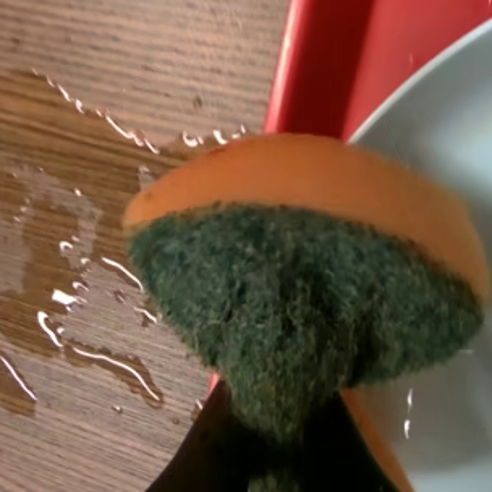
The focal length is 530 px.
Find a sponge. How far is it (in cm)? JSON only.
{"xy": [308, 259], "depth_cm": 7.3}
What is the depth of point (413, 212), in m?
0.082
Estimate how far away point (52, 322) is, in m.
0.162
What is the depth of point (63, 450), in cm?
17.0
